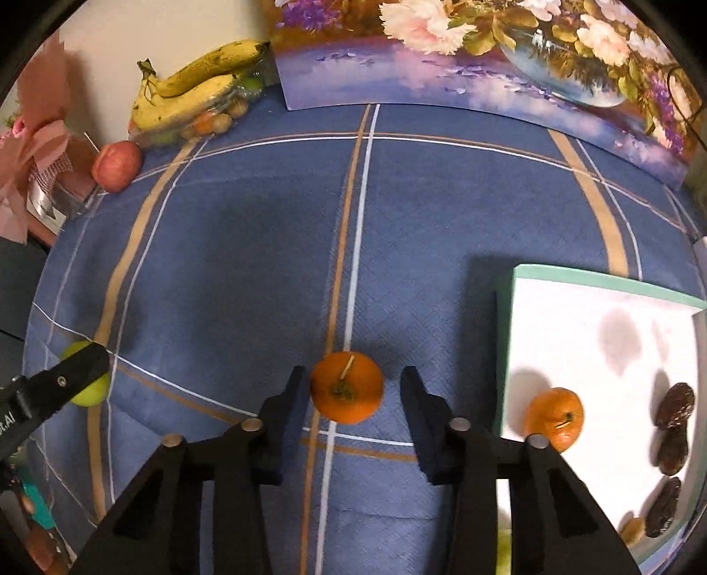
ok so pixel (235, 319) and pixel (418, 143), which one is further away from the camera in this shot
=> pixel (418, 143)
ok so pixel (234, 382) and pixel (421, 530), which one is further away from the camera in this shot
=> pixel (234, 382)
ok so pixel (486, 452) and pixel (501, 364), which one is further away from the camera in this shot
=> pixel (501, 364)
